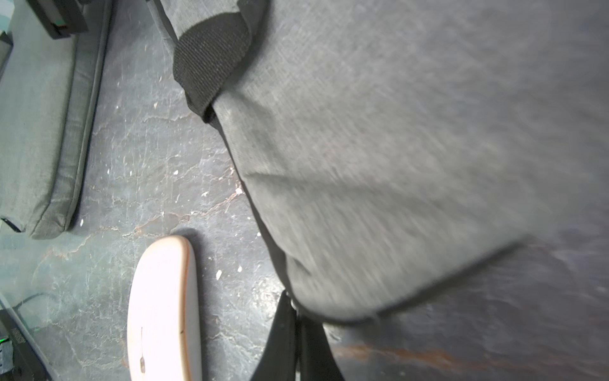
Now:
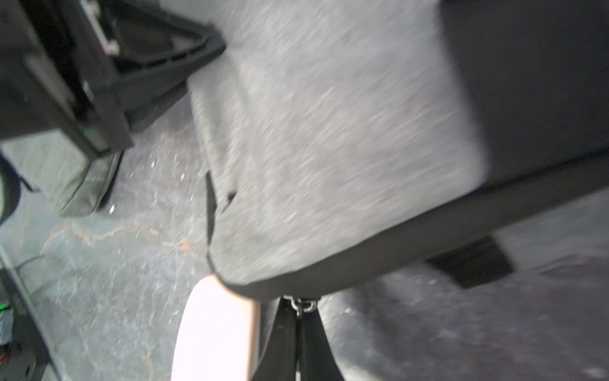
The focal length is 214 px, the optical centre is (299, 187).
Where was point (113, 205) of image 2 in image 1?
[82, 218]
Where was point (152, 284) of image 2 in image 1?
[118, 273]
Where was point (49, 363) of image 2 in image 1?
[47, 377]
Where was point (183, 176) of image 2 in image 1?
[131, 172]
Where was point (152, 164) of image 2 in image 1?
[108, 171]
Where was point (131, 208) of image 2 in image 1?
[96, 215]
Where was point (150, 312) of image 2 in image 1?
[119, 298]
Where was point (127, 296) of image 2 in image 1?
[100, 292]
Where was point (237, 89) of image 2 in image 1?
moved
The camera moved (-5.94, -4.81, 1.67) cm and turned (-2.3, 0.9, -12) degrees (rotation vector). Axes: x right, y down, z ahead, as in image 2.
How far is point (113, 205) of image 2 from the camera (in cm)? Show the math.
Match in image 1: (82, 218)
Lens distortion: small
With the camera's turn undone = (82, 218) rotated by (2.3, -0.9, 12) degrees = (74, 163)
Shift in y = 163 − 205 = -42 px
Pixels from centre = 163 − 187 = -24 px
Depth = (focal length × move down − pixels from centre × move ahead) ÷ shift = (214 × (-4.81) − (-24) × 1.67) ÷ (-42) = (-1029.34 − (-40.08)) ÷ (-42) = -989.26 ÷ (-42) = 23.6 cm
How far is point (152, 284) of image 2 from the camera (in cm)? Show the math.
Match in image 1: (118, 273)
Lens distortion: small, but non-square pixels can throw off triangulation
Depth ≈ 18.6 cm
